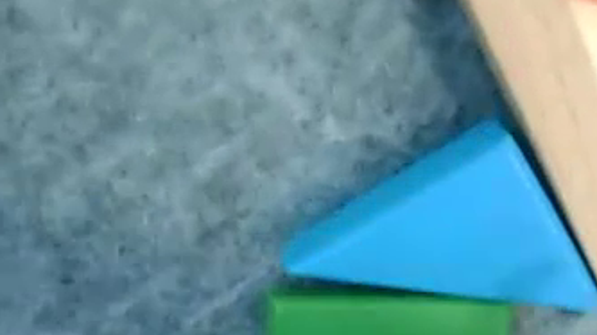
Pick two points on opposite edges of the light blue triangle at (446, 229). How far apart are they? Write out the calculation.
Actual size ~ 2.2 cm
Opposite edges: (439, 292), (457, 137)
Size in the image = sqrt((457 - 439)**2 + (292 - 137)**2) = 156 px
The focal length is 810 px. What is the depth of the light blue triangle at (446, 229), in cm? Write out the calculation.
Depth = focal length * actual size / size in the image = 810 * 2.2 / 156 = 11.4 cm
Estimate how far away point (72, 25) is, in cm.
10.1
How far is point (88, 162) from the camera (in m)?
0.11
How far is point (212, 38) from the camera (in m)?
0.10
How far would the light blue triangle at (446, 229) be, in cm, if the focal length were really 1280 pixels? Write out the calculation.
Depth = focal length * actual size / size in the image = 1280 * 2.2 / 156 = 18.1 cm
